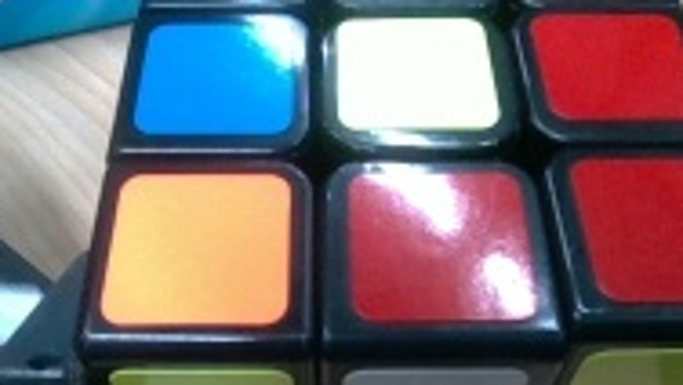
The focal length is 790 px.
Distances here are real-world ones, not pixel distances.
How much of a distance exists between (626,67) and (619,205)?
0.015 meters

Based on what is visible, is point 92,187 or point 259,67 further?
point 92,187

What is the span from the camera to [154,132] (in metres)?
0.064

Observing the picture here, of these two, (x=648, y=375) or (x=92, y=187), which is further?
(x=92, y=187)

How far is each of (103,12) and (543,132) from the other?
252 millimetres

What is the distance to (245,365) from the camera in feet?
0.177

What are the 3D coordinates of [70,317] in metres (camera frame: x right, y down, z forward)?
(-0.024, 0.011, 0.067)

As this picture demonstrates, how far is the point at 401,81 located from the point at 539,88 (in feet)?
0.038

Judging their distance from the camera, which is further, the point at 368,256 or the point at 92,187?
the point at 92,187

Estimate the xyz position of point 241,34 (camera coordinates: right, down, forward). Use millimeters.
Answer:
(-9, -14, 71)

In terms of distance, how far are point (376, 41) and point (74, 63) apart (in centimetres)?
23.4

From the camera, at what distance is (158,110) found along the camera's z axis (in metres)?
0.065

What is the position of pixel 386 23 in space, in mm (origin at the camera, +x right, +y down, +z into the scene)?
(4, -15, 73)

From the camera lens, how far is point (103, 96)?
0.874ft

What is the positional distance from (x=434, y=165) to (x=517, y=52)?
0.015 m

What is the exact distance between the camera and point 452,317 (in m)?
0.054

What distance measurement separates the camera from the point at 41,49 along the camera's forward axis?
0.287 metres

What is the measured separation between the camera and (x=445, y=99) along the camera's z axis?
0.067 meters

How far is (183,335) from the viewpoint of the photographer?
0.174ft

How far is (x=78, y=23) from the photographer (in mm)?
287

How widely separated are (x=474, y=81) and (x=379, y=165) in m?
0.012
